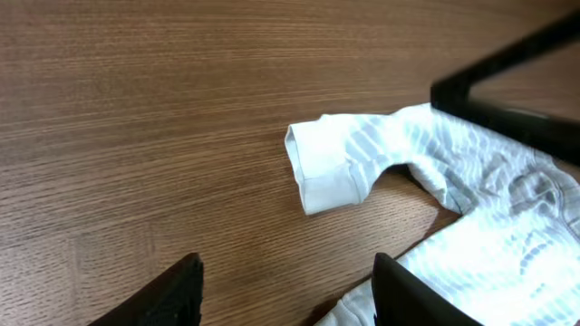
[request] Would the hand remain short of the pale striped garment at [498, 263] following a 20 cm forward move along its axis? (Y/N)
[reply] N.
[request] From the wrist camera, does the pale striped garment show up left or right of the gripper? Tell me briefly.
[reply] From what I can see, right.
